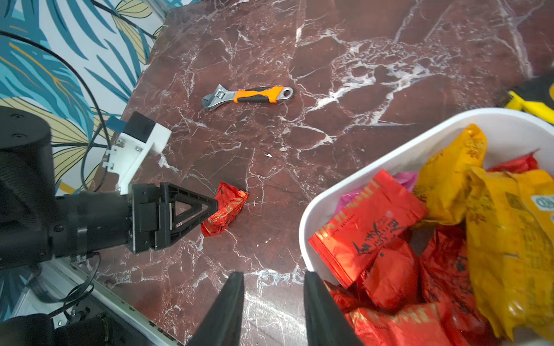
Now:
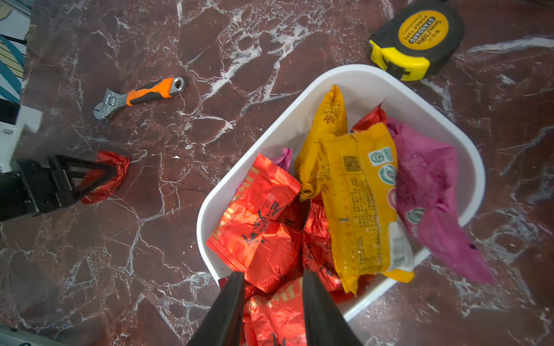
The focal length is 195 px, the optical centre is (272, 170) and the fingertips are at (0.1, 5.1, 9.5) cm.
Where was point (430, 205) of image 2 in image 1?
out of view
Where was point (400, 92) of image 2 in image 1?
out of view
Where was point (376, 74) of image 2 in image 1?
[534, 123]
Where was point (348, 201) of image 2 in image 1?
[517, 237]
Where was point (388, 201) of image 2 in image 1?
out of view
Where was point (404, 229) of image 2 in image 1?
out of view
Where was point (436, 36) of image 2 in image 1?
out of view
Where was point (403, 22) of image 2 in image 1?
[552, 82]
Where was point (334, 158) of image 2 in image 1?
[496, 191]
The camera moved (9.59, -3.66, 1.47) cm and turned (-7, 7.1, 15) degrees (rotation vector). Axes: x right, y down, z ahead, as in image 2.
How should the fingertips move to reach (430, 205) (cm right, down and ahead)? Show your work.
Same point in image 1: out of view, so can't triangulate
Depth ≈ 11.2 cm
Right of the camera = (x - centre x) * depth / focal length = (430 - 272) * 11.2 / 195 = 9.1 cm
Down from the camera = (y - centre y) * depth / focal length = (205 - 170) * 11.2 / 195 = 2.0 cm
Offset = (right, down, depth) - fingertips = (9.1, 2.0, 11.2) - (0.1, 5.1, 9.5) = (9.0, -3.1, 1.7) cm
Would the fingertips close on that exact spot? no
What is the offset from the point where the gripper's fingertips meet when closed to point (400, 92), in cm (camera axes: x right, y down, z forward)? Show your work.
Same point in image 1: out of view, so can't triangulate
Depth ≈ 16.7 cm
Right of the camera ≈ 11.0 cm
Down from the camera ≈ -6.2 cm
Offset = (right, down, depth) - fingertips = (11.0, -6.2, 16.7) - (0.1, 5.1, 9.5) = (10.9, -11.3, 7.2) cm
Would the fingertips close on that exact spot? no
